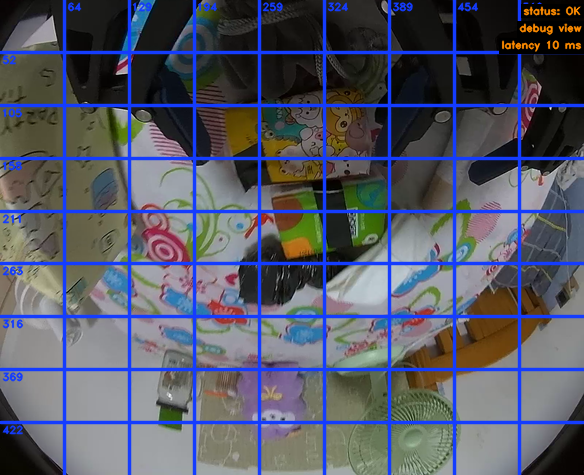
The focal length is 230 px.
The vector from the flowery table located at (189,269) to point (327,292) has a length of 13.8 centimeters.
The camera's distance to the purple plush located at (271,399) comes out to 34.7 centimeters.
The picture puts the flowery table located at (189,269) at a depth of 20.6 centimeters.
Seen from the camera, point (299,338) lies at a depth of 31.6 centimeters.
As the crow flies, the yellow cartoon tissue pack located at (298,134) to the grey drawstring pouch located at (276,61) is 3.9 centimeters.
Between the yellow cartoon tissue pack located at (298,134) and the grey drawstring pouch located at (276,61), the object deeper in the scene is the yellow cartoon tissue pack.
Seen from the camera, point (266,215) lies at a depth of 16.8 centimeters.
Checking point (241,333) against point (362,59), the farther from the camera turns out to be point (241,333).
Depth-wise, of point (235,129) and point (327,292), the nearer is point (235,129).
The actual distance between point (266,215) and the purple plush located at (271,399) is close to 39.9 centimeters.
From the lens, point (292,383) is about 37.2 centimeters away.
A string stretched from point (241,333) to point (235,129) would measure 29.2 centimeters.
